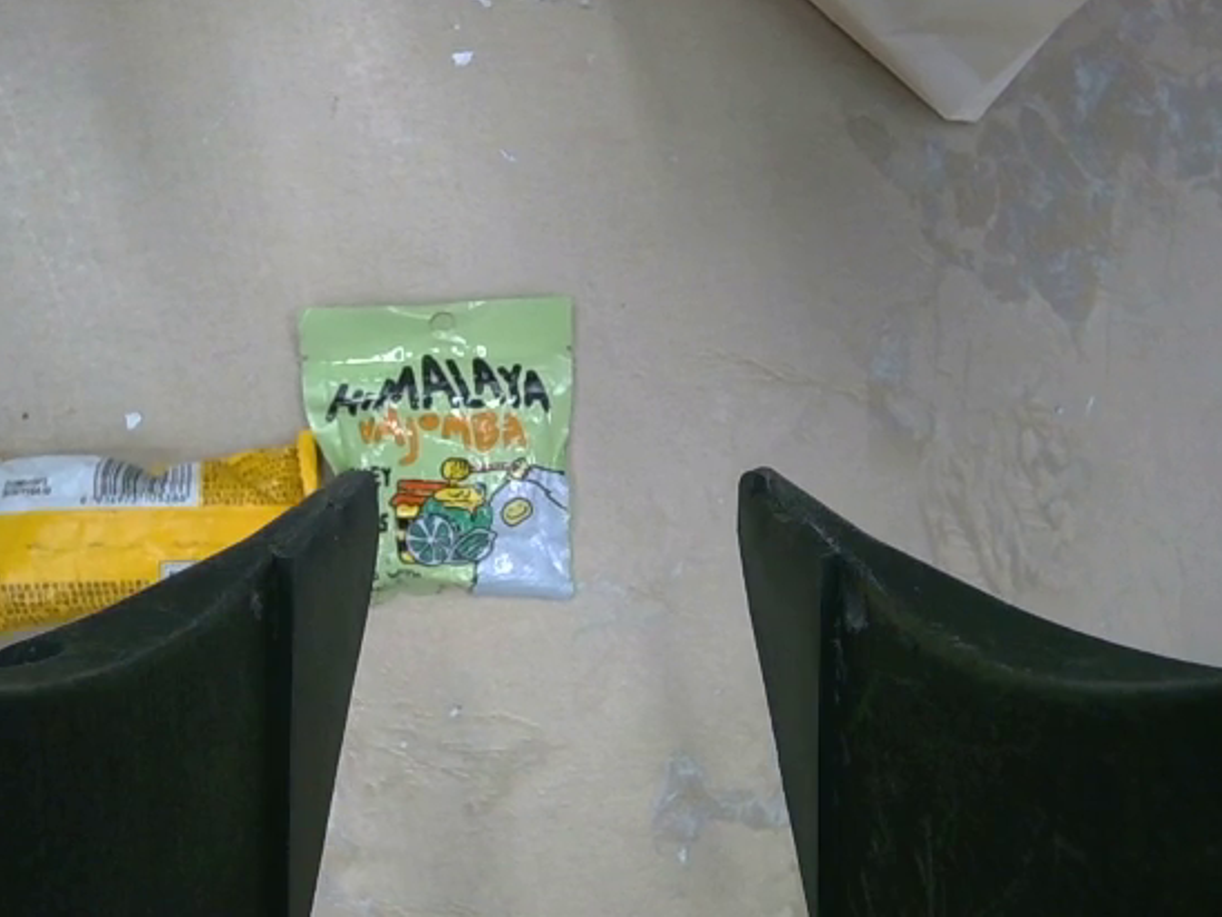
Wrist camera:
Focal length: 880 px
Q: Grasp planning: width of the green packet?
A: Approximately 3.1 inches.
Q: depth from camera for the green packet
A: Approximately 11.4 inches.
